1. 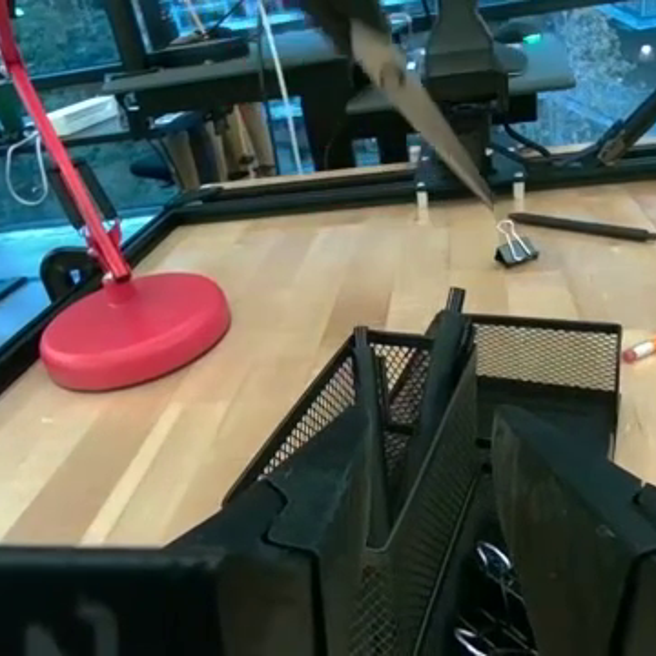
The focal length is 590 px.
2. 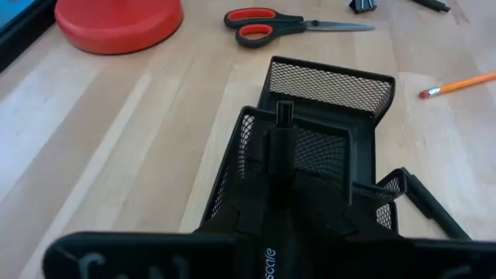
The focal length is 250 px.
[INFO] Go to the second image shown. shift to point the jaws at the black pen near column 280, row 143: 0.1 in right, then 0.9 in up
